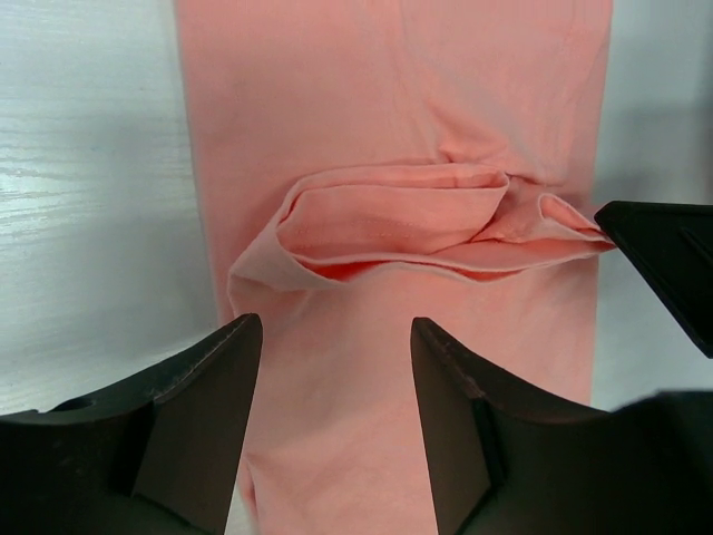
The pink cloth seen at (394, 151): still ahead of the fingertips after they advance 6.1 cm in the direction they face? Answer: Yes.
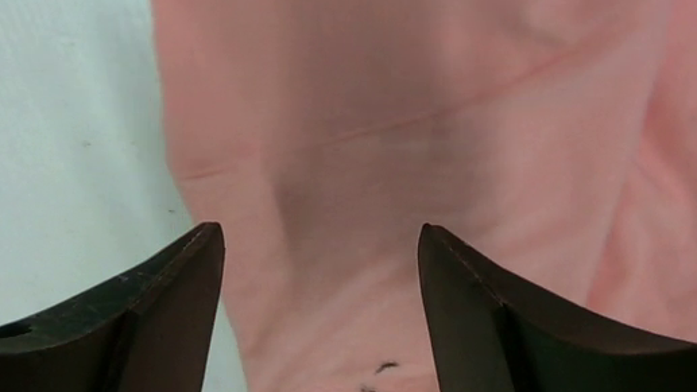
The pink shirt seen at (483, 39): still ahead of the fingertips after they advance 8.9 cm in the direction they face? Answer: No.
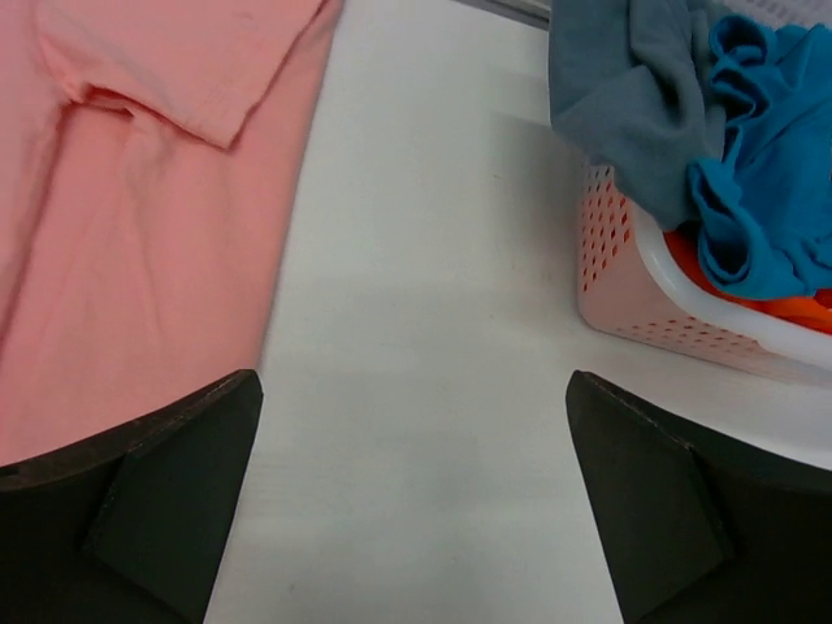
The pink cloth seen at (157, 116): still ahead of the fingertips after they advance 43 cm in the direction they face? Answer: No.
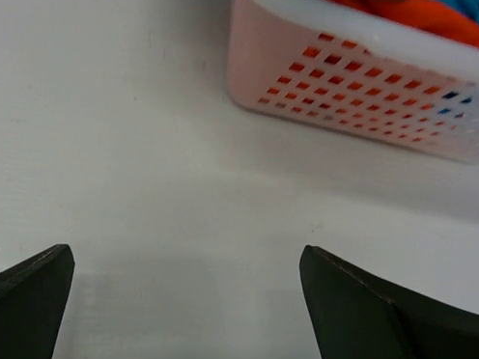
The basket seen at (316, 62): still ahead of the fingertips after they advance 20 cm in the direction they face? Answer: No.
